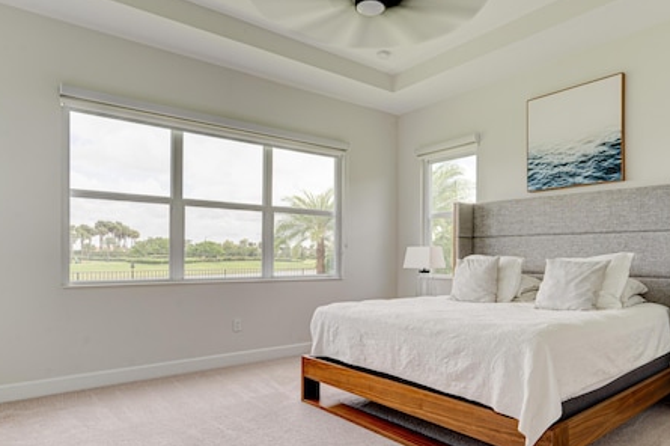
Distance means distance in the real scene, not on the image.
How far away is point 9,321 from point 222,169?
1980 millimetres

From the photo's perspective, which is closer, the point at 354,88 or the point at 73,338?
the point at 73,338

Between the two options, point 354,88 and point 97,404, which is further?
point 354,88

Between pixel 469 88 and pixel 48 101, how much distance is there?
3.63 m

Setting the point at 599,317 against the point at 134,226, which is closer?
the point at 599,317

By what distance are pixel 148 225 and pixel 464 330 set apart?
2925 mm

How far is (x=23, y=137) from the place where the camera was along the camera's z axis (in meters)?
3.66

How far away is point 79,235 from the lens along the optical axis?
3.87 metres

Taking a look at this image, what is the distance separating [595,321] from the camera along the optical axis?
232 centimetres

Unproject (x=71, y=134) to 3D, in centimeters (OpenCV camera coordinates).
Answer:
(-197, -66, 386)

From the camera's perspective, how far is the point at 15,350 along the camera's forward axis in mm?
3557

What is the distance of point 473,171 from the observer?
4866 millimetres

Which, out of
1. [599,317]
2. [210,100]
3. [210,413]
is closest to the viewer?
[599,317]

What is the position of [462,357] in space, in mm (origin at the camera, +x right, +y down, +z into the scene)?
(628, 660, 2221)

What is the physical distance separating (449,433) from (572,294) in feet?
3.92

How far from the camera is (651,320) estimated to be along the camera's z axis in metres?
2.68

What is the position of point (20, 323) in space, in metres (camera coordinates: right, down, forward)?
(-2.20, 0.72, 3.58)

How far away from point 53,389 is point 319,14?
3.23 m

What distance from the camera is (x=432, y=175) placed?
5.37m

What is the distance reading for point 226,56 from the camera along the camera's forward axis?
4315mm

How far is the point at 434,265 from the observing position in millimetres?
4573

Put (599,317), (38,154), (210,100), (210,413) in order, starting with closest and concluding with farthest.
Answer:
(599,317), (210,413), (38,154), (210,100)

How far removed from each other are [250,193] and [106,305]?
1.58m
